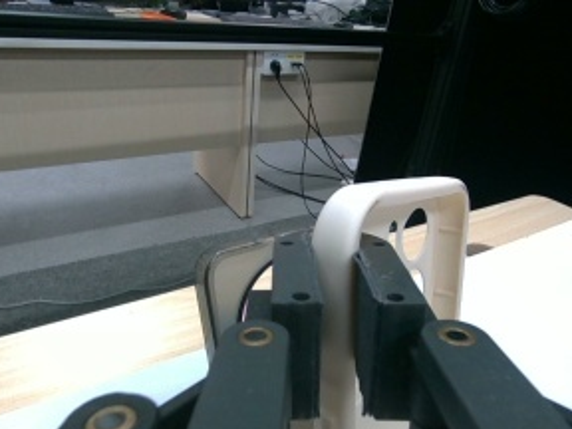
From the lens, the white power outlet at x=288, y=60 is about 155.2 cm away.
